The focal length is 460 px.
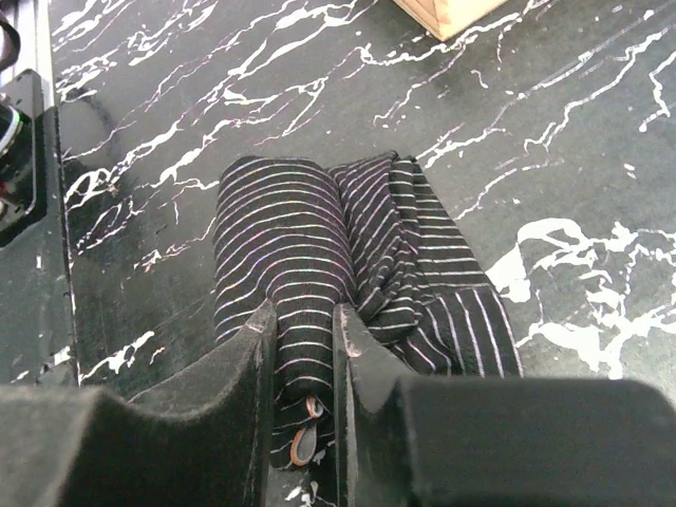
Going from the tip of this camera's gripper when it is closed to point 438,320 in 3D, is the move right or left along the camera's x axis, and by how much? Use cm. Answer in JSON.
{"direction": "right", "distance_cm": 4.4}

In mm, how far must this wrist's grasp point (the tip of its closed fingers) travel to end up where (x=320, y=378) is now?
25

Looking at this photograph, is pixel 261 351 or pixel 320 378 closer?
pixel 261 351

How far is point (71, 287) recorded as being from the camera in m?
0.250

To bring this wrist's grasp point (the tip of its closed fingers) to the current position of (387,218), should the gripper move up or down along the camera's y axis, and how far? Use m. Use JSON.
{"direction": "up", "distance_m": 0.033}

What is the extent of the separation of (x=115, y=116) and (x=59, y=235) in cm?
9.3

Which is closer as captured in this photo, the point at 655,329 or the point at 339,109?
the point at 655,329

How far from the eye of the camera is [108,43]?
0.376m

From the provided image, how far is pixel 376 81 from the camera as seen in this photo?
23.1 cm

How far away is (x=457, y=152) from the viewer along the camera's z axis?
0.632 ft

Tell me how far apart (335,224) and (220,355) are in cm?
7.8

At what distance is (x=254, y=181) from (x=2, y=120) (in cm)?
27.4

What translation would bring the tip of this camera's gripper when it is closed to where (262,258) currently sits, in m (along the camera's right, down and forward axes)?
(-0.015, -0.018, 0.004)

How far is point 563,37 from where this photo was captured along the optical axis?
19.9 centimetres

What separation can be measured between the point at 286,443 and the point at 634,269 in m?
0.121

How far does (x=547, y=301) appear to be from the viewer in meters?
0.151

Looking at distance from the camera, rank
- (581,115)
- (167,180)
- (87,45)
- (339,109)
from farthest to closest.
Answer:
1. (87,45)
2. (167,180)
3. (339,109)
4. (581,115)

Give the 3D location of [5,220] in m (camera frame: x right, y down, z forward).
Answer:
(-0.221, -0.022, 0.299)

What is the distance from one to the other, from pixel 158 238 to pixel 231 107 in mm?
89

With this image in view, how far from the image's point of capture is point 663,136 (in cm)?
16.2

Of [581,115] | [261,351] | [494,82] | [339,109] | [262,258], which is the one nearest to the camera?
[261,351]

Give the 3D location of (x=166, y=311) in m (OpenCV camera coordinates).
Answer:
(-0.081, 0.027, 0.213)

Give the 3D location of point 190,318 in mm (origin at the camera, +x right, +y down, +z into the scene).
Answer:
(-67, 29, 205)

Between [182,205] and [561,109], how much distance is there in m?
0.185

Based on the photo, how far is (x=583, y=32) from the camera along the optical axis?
0.197 metres

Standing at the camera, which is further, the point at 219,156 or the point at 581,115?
the point at 219,156

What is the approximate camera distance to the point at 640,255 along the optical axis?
14.7cm
